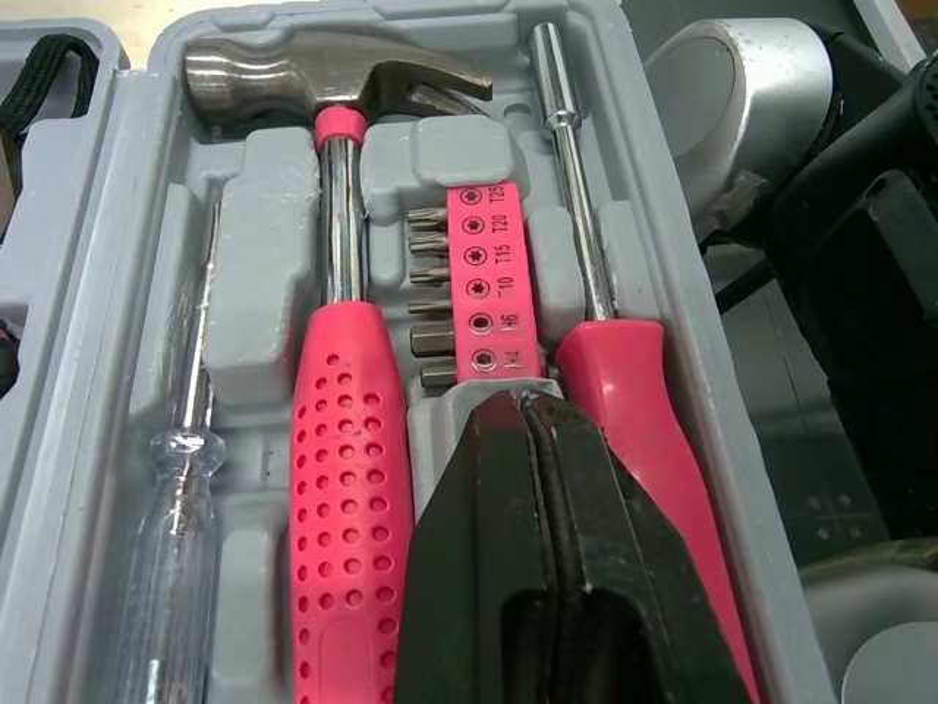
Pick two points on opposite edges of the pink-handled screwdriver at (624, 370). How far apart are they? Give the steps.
True size ≈ 1.8 cm
Edge pixels: (569, 390), (662, 358)
Size in pixels = √((662 - 569)² + (390 - 358)²) = 98 px
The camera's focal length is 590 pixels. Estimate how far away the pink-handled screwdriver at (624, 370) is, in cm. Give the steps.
Depth = focal length · true size / size in pixels = 590 · 1.8 / 98 = 10.8 cm
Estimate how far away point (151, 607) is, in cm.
9.5
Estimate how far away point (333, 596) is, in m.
0.091
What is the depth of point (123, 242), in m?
0.117
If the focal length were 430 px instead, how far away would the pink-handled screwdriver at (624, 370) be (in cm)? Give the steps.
Depth = focal length · true size / size in pixels = 430 · 1.8 / 98 = 7.9 cm
